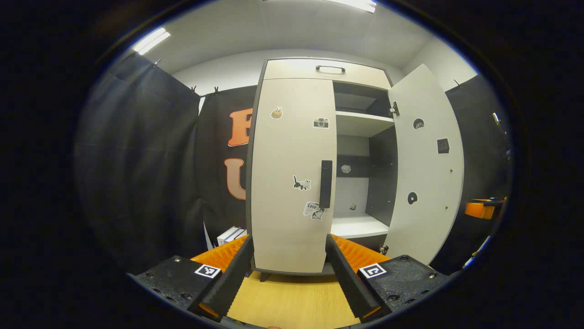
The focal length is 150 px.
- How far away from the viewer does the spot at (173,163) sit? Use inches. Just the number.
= 28.5
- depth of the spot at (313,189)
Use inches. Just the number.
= 16.4
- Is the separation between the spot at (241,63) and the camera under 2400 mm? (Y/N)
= Y
